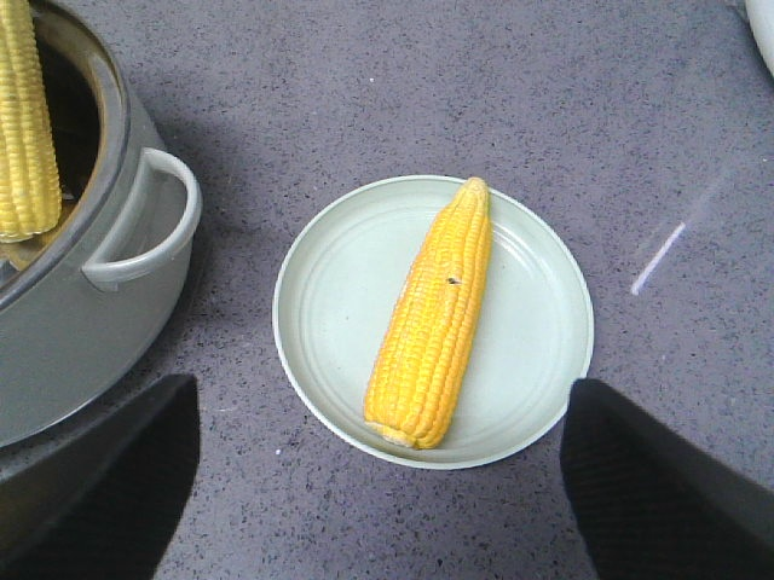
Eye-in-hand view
L/R of the light green plate w.r.t. gripper: left
required lateral move for the corn at (x=415, y=383): right
the light green plate forward offset from the fingertips along the gripper's pointing direction: 27 cm
